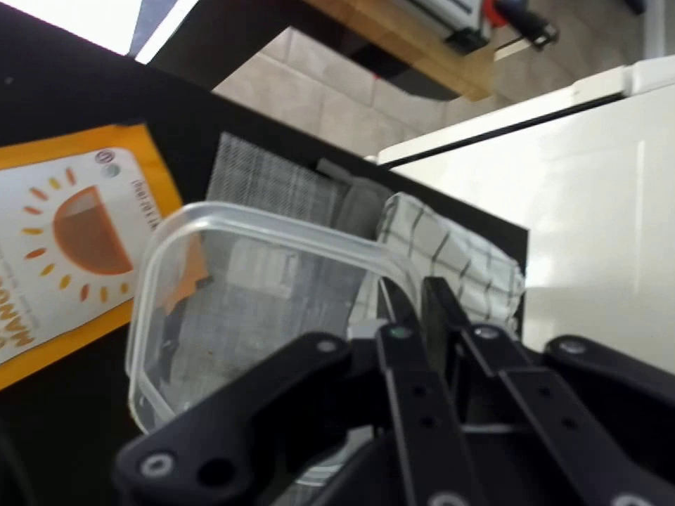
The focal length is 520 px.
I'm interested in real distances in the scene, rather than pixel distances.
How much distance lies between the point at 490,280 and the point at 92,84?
40.6 cm

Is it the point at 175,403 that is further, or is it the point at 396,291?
the point at 175,403

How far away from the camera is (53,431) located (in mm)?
333

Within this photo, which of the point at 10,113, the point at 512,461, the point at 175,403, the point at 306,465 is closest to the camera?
the point at 512,461

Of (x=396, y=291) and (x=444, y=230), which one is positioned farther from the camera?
(x=444, y=230)

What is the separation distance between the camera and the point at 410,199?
18.98 inches

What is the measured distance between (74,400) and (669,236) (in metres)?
0.655

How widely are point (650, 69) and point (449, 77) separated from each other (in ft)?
1.119

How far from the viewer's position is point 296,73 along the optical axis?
1.328 metres

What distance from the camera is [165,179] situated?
1.275 ft

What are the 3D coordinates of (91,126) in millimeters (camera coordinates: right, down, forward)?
(-177, -91, 364)

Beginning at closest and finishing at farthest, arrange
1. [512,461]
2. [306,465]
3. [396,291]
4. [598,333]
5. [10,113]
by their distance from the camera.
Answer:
[512,461] < [306,465] < [396,291] < [10,113] < [598,333]

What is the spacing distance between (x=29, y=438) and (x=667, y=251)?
26.63 inches

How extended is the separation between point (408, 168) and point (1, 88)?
84.1 centimetres

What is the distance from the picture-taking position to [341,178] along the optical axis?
1.570 feet

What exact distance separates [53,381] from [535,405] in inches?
13.16

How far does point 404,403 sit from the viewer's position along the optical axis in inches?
3.68

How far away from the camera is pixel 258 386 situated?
0.340 ft

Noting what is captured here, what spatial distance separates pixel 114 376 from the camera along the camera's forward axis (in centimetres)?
35.7

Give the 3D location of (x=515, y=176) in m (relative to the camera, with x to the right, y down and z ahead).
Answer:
(0.284, -0.122, 0.836)

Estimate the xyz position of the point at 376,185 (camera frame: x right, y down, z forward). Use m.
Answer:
(0.037, -0.064, 0.494)

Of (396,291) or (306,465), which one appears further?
(396,291)

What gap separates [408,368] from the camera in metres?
0.106
